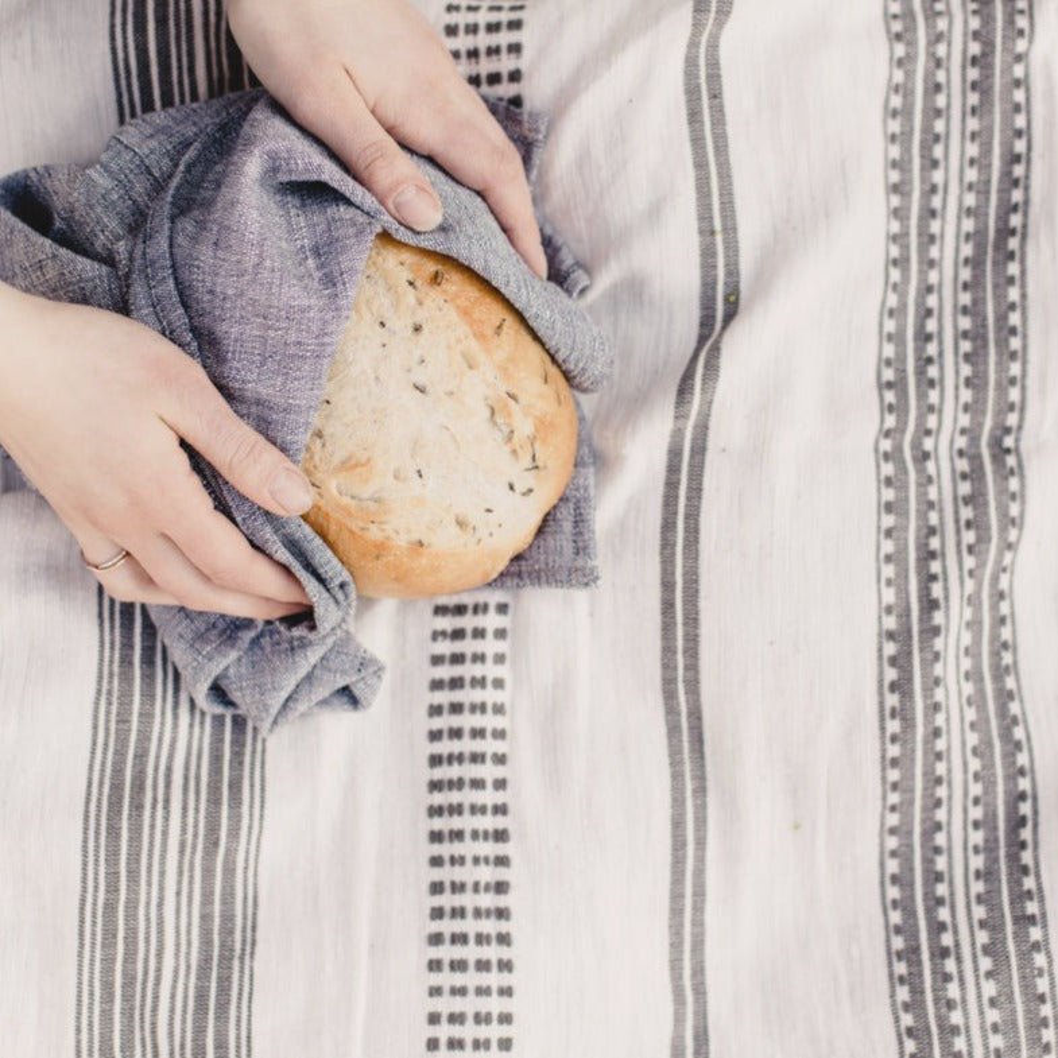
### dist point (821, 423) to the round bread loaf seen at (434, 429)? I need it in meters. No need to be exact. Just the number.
0.17

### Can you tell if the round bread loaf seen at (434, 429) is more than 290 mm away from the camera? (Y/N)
Y

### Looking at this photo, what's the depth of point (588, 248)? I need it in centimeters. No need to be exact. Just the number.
73

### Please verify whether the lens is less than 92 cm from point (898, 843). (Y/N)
Y

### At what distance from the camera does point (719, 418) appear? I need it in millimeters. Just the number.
719

